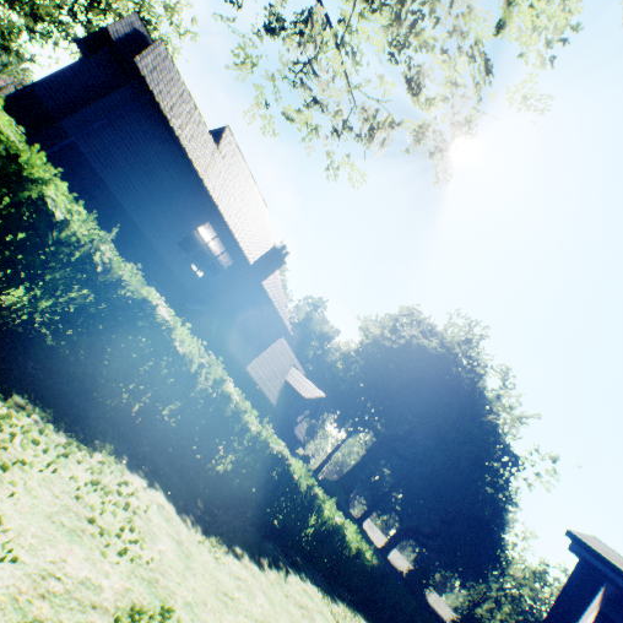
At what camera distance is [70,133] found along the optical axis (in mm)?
13958

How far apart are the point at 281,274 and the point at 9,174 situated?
64.3 metres

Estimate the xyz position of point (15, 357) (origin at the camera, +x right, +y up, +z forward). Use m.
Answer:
(-4.83, -0.75, 6.37)

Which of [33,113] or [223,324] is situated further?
[223,324]

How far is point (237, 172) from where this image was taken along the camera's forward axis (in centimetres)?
2197

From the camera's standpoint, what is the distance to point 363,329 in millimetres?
53769

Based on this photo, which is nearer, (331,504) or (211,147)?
(331,504)

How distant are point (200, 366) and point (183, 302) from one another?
973 cm

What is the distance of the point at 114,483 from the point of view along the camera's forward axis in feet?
20.9

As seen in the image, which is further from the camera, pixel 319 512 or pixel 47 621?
pixel 319 512

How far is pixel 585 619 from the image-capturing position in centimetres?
666

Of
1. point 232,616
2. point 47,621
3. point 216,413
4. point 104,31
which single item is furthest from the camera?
point 104,31

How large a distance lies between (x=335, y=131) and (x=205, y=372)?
6595mm

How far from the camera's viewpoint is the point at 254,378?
24517 mm

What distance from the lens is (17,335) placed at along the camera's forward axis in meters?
7.25

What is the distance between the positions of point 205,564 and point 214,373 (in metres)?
4.19

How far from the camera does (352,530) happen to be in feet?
64.2

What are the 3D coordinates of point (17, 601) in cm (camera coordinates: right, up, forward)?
(-241, -237, 327)

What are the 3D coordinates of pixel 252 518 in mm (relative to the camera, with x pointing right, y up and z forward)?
(-2008, -6946, 13420)

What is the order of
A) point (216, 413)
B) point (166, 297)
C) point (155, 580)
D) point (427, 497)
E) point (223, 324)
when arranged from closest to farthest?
point (155, 580) → point (216, 413) → point (166, 297) → point (223, 324) → point (427, 497)

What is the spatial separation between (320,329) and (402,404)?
28.4 meters

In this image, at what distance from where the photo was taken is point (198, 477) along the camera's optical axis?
36.1 ft

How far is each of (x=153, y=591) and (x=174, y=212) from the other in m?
15.3
